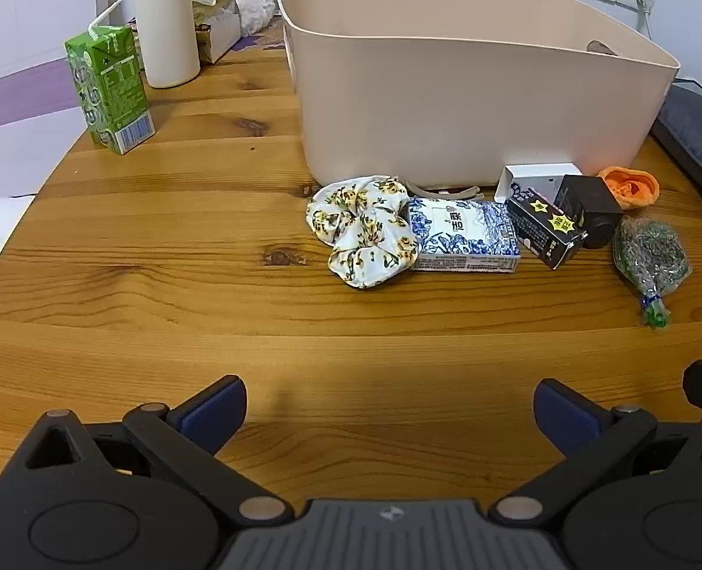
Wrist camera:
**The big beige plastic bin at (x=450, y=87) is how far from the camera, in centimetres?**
22.1

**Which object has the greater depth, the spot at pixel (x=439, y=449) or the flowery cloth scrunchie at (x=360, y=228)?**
flowery cloth scrunchie at (x=360, y=228)

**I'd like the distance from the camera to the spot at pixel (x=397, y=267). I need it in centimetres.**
21.9

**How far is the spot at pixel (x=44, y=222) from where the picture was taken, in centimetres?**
28.5

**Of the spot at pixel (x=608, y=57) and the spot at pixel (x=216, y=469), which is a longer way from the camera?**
spot at pixel (x=608, y=57)

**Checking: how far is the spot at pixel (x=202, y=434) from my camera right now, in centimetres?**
11.2

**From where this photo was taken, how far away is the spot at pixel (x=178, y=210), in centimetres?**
28.8

